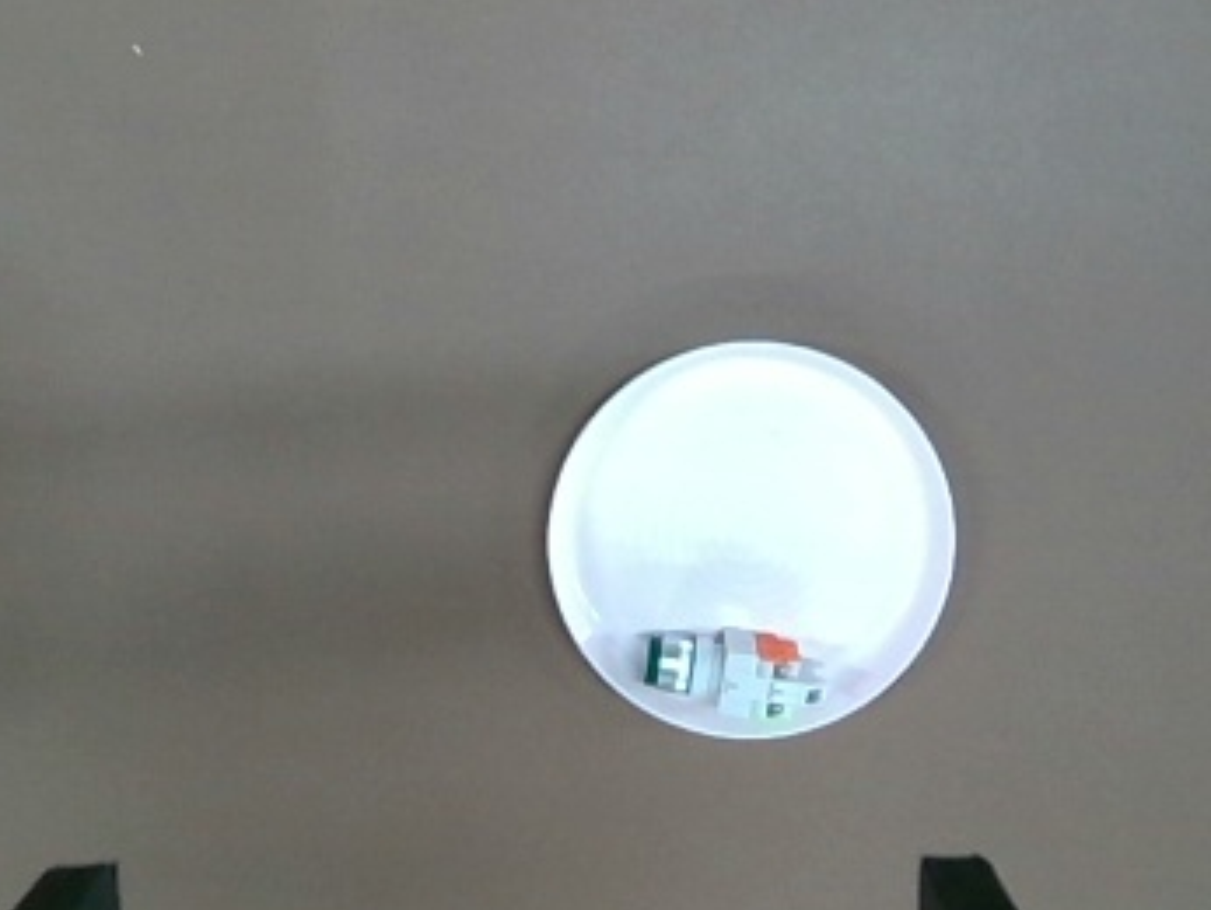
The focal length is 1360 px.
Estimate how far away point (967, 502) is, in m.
0.630
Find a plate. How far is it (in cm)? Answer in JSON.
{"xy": [754, 491], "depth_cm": 62.8}
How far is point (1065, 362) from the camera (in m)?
0.621
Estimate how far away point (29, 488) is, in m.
0.637
